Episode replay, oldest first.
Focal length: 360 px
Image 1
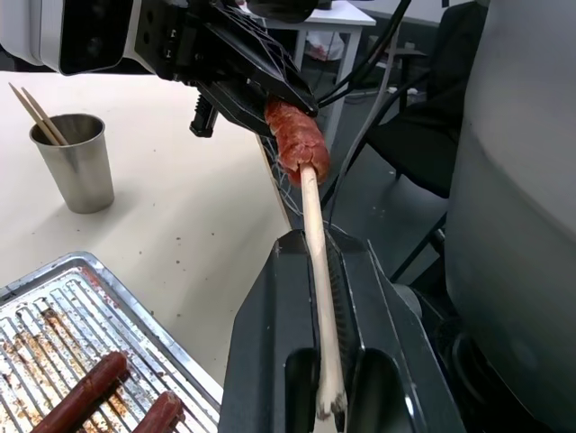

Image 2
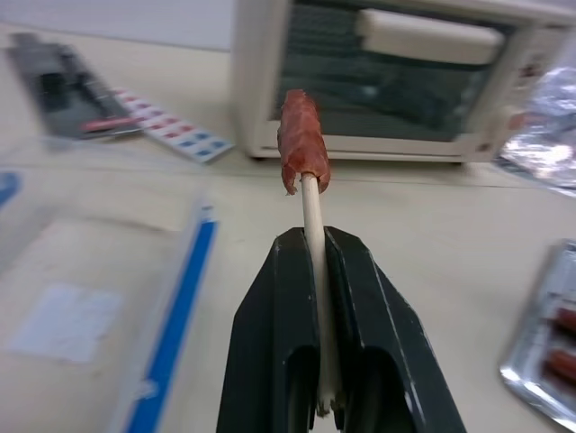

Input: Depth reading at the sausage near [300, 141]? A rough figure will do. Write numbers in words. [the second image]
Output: One hundred nineteen millimetres.
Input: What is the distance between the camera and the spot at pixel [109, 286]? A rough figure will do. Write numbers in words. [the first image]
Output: Two hundred eighty-two millimetres.
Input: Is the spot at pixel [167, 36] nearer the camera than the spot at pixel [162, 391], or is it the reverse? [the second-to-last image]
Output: The spot at pixel [167, 36].
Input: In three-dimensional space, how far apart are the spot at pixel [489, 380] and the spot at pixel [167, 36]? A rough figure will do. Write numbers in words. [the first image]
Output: Three hundred fifty-five millimetres.
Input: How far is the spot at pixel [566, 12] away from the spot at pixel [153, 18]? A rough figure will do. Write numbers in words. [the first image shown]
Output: One hundred ninety-seven millimetres.
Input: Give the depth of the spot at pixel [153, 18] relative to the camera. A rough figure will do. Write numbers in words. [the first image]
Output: One hundred seventy millimetres.
